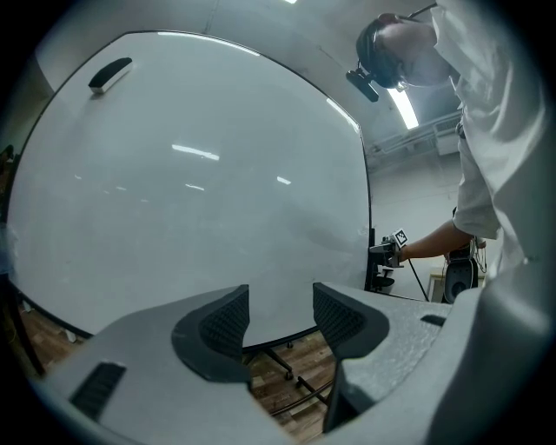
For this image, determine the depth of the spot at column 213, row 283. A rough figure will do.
19 centimeters

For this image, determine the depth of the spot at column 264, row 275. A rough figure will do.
24 centimeters

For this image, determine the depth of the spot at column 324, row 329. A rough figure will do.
7 centimeters

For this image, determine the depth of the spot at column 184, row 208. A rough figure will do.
18 centimeters

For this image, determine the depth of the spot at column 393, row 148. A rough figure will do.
205 centimeters

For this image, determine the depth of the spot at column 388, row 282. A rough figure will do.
207 centimeters

